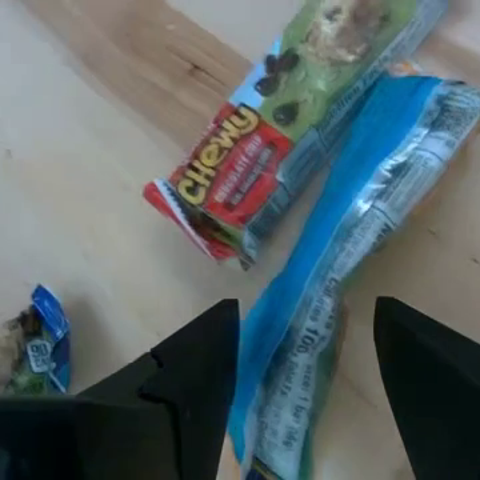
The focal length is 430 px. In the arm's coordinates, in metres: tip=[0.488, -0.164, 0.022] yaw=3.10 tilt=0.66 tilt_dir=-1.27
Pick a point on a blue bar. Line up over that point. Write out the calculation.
Blue bar: pixel (354, 267)
Going straight down, the gripper lands at: (309, 319)
Offset right in the image ≈ 0.012 m
Offset up in the image ≈ 0.011 m
Image right, in the arm's axes = (cos(yaw), sin(yaw)) = (cos(3.10), sin(3.10)) = (-0.999, 0.042)
Image up, in the arm's axes = (-sin(yaw), cos(yaw)) = (-0.042, -0.999)
Move = offset right × image right + offset up × image up = 0.012 × (-0.999, 0.042) + 0.011 × (-0.042, -0.999) = (-0.012, -0.010) m
Goal = tip + move = (0.488, -0.164) + (-0.012, -0.010) = (0.476, -0.174) m
Length of the move = √((-0.012)² + (-0.010)²) = 0.016 m
Already lined up (within 0.02 m)? 0.016 < 0.02, so yes
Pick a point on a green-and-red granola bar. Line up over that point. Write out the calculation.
Green-and-red granola bar: pixel (282, 140)
Going straight down, the gripper lands at: (309, 319)
Offset right in the image ≈ -0.007 m
Offset up in the image ≈ 0.051 m
Image right, in the arm's axes = (cos(yaw), sin(yaw)) = (cos(3.10), sin(3.10)) = (-0.999, 0.042)
Image up, in the arm's axes = (-sin(yaw), cos(yaw)) = (-0.042, -0.999)
Move = offset right × image right + offset up × image up = -0.007 × (-0.999, 0.042) + 0.051 × (-0.042, -0.999) = (0.005, -0.051) m
Goal = tip + move = (0.488, -0.164) + (0.005, -0.051) = (0.493, -0.215) m
Length of the move = √(0.005² + (-0.051)²) = 0.051 m
Already lined up (within 0.02 m)? 0.051 ≥ 0.02, so no
